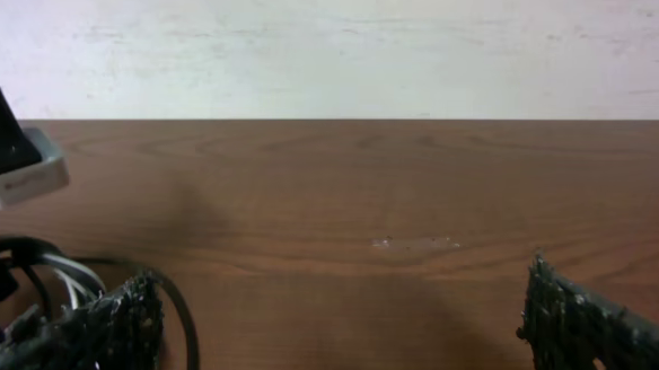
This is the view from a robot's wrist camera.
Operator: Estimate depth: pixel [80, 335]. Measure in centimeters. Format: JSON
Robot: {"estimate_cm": 6.8}
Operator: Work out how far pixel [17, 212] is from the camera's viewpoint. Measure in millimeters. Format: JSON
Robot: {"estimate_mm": 434}
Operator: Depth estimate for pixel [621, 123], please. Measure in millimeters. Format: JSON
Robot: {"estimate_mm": 531}
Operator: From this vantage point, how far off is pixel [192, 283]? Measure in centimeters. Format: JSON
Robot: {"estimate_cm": 32.4}
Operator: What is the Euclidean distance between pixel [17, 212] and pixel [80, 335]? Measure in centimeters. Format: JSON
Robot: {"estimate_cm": 48.7}
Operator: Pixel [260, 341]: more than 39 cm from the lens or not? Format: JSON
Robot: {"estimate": false}
